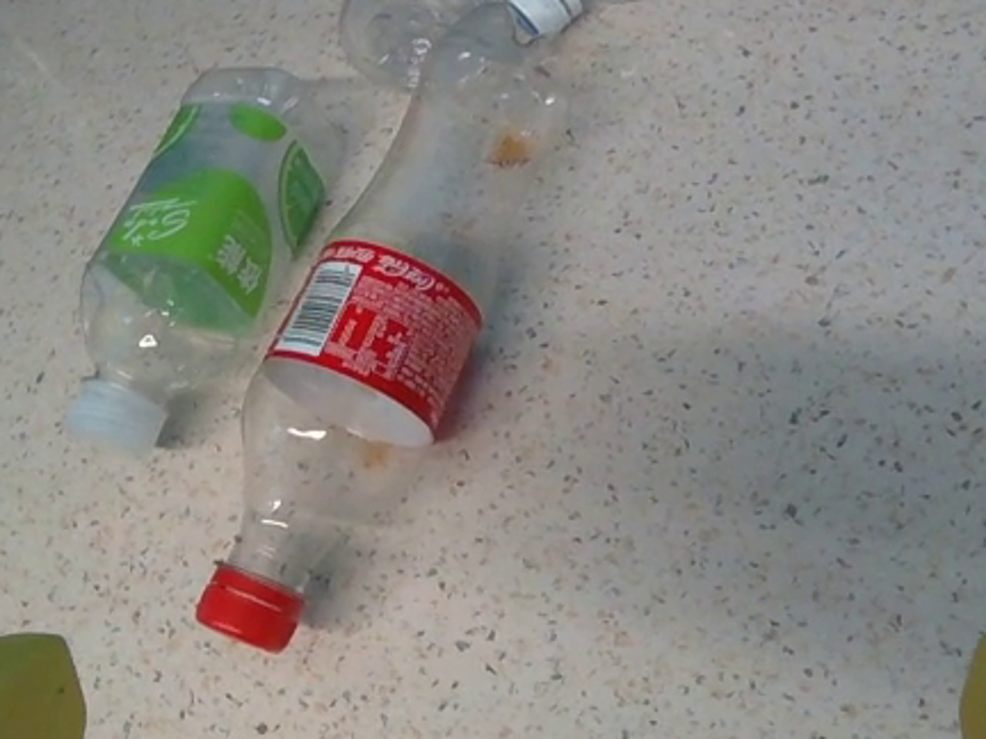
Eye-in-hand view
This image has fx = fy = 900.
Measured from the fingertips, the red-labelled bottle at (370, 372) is 7.4 inches away.
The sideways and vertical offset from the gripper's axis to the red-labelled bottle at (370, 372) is 1.7 inches to the left and 2.2 inches down.
